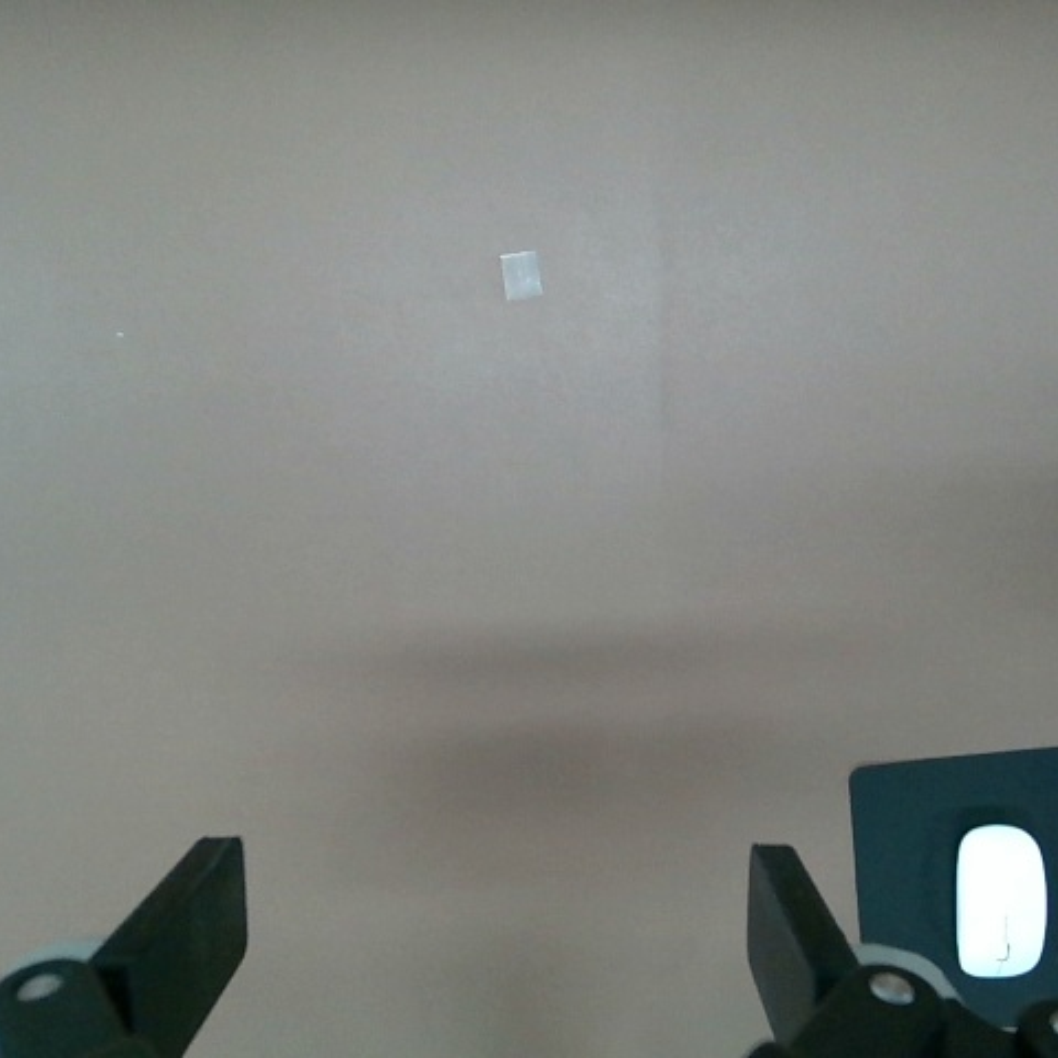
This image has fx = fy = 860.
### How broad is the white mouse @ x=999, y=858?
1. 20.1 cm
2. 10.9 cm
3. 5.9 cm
3.

